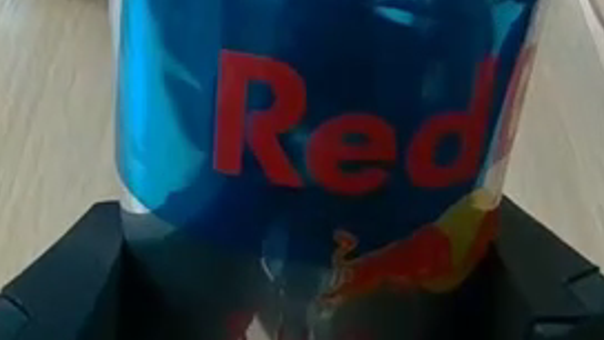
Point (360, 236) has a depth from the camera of 7.8 cm.
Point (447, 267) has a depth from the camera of 8.3 cm.
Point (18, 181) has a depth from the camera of 16.7 cm.
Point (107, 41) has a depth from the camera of 20.0 cm.
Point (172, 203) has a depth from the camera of 8.0 cm.
